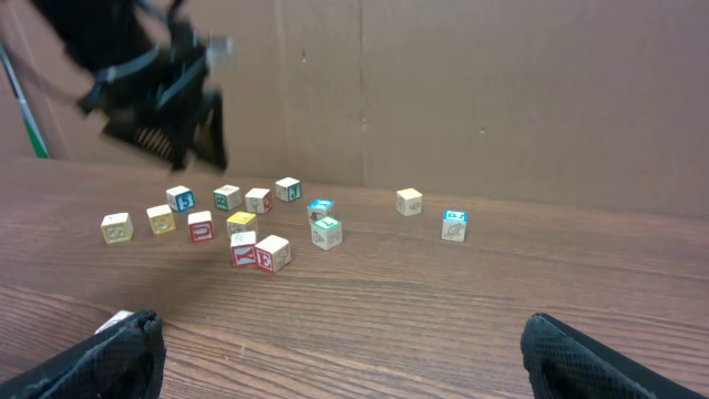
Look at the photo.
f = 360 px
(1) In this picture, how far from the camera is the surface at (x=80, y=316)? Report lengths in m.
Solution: 0.364 m
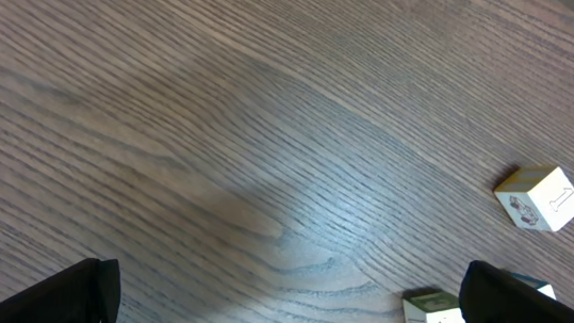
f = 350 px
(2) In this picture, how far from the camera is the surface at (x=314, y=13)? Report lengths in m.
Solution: 0.238 m
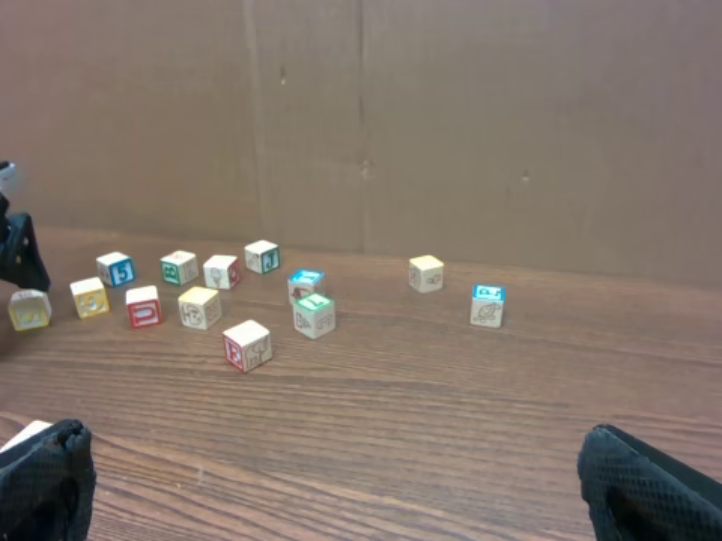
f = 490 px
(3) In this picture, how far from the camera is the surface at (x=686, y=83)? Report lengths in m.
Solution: 0.482 m
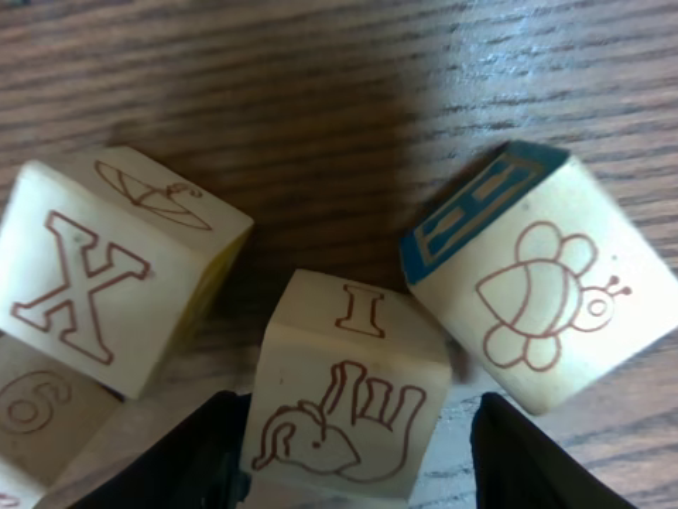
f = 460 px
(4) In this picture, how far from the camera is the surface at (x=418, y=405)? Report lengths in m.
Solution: 0.075 m
